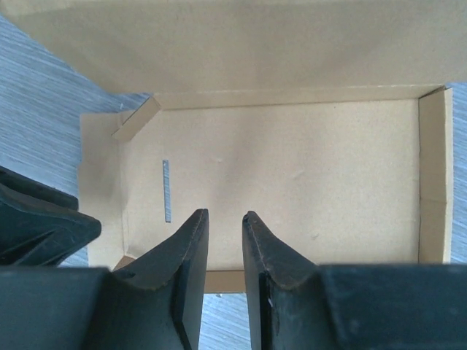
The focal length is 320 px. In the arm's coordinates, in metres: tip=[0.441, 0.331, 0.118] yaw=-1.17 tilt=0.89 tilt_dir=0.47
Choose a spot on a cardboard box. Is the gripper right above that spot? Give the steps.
Cardboard box: pixel (294, 118)
Going straight down, the gripper lands at: (234, 203)
Offset right in the picture ≈ 0.045 m
Offset up in the picture ≈ 0.066 m
Picture right, in the arm's axes = (cos(yaw), sin(yaw)) = (cos(-1.17), sin(-1.17)) = (0.390, -0.921)
Picture up, in the arm's axes = (-sin(yaw), cos(yaw)) = (0.921, 0.390)
Move = offset right · picture right + offset up · picture up = 0.045 · (0.390, -0.921) + 0.066 · (0.921, 0.390) = (0.078, -0.016) m
Target = tip + move = (0.441, 0.331) + (0.078, -0.016) = (0.519, 0.315) m
Length of the move = √(0.078² + (-0.016)²) = 0.080 m
Lined up (within 0.02 m)? 0.080 ≥ 0.02, so no
